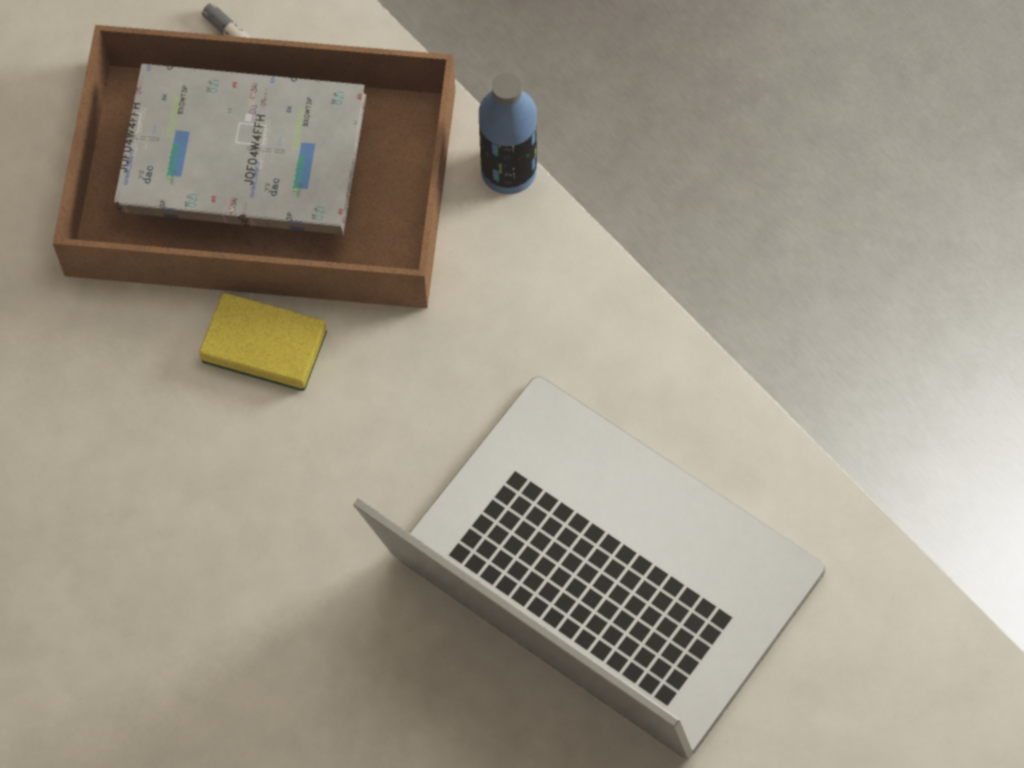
camera depth of the battery at (222, 21) (metres):
2.89
camera depth of the laptop at (609, 564) (metres):
2.63
camera depth of point (539, 644) (metres):
2.48
camera depth of the bottle at (508, 136) (metres):
2.71
camera depth of the book at (241, 149) (metres):
2.76
camera depth of point (648, 178) (metres):
3.90
